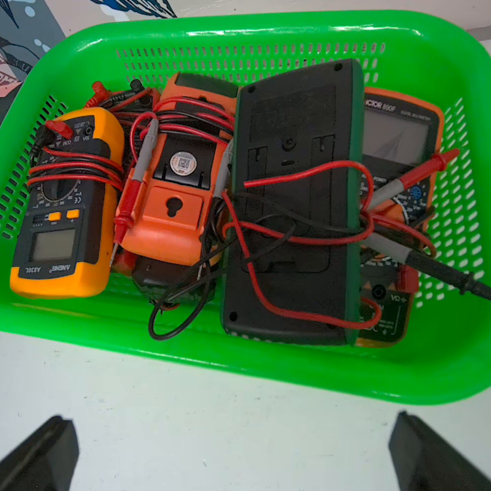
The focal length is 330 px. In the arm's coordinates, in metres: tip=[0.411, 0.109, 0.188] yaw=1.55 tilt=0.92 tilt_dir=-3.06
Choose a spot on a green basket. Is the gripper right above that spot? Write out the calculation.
Green basket: pixel (266, 370)
Going straight down, the gripper lands at: (263, 422)
Offset right in the image ~ 0.007 m
Offset up in the image ~ 0.025 m
Image right, in the arm's axes = (cos(yaw), sin(yaw)) = (cos(1.55), sin(1.55)) = (0.021, 1.000)
Image up, in the arm's axes = (-sin(yaw), cos(yaw)) = (-1.000, 0.021)
Move = offset right * image right + offset up * image up = 0.007 * (0.021, 1.000) + 0.025 * (-1.000, 0.021) = (-0.025, 0.008) m
Target = tip + move = (0.411, 0.109) + (-0.025, 0.008) = (0.386, 0.117) m
Length of the move = sqrt((-0.025)**2 + 0.008**2) = 0.026 m
Lined up (within 0.02 m)? 0.026 >= 0.02, so no
